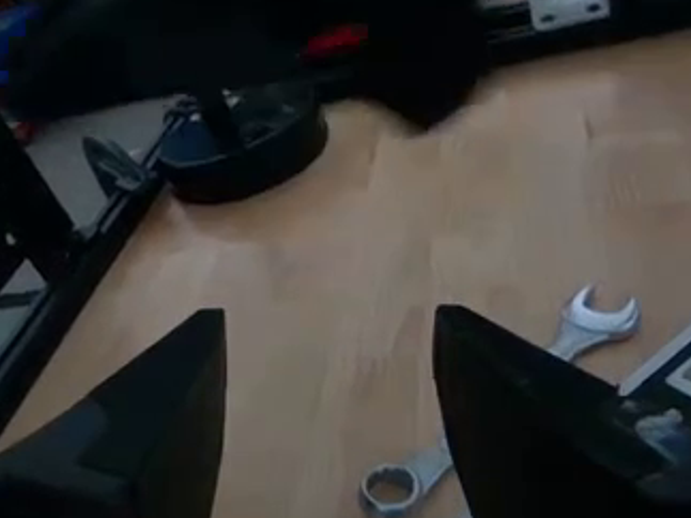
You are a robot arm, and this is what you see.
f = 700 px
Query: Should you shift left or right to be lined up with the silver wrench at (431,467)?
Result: right
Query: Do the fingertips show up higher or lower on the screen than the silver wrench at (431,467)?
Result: higher
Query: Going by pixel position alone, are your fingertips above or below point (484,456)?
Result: above
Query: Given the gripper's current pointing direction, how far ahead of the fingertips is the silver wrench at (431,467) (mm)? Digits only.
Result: 116
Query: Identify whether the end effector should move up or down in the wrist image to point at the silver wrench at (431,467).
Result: down
